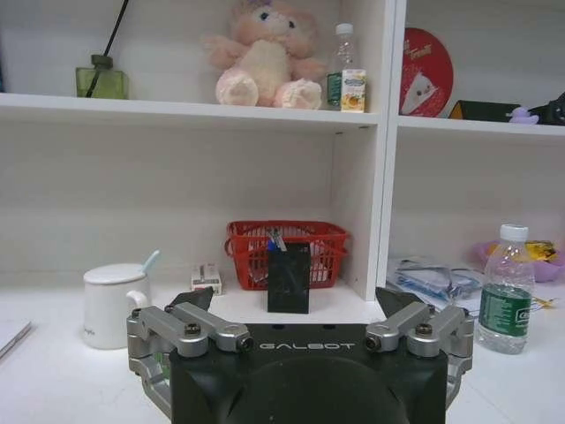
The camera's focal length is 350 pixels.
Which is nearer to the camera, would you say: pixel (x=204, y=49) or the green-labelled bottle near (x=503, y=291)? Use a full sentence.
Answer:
Comparing how far pixel (x=204, y=49) and the green-labelled bottle near (x=503, y=291) are from the camera, the nearer is the green-labelled bottle near (x=503, y=291).
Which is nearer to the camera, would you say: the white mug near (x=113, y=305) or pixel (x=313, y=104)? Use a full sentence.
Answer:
Comparing how far the white mug near (x=113, y=305) and pixel (x=313, y=104) are from the camera, the nearer is the white mug near (x=113, y=305).
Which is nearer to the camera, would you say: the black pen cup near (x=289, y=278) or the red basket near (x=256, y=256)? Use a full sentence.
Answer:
Comparing how far the black pen cup near (x=289, y=278) and the red basket near (x=256, y=256) are from the camera, the nearer is the black pen cup.
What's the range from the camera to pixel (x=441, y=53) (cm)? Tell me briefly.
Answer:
The distance from the camera to pixel (x=441, y=53) is 77.5 cm.
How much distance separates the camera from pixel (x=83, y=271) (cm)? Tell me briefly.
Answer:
The distance from the camera to pixel (x=83, y=271) is 77.8 cm.
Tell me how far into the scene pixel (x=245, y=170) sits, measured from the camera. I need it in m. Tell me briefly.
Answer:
Pixel (x=245, y=170) has a depth from the camera of 0.817 m.
